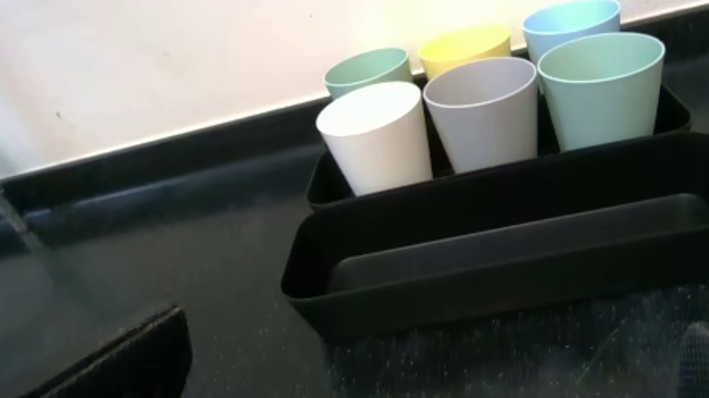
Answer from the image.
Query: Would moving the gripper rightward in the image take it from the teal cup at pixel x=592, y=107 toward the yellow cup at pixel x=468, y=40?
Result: No
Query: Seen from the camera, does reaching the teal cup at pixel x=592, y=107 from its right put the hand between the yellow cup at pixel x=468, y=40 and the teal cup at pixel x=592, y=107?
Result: No
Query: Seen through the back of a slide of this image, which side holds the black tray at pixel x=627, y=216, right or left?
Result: Left
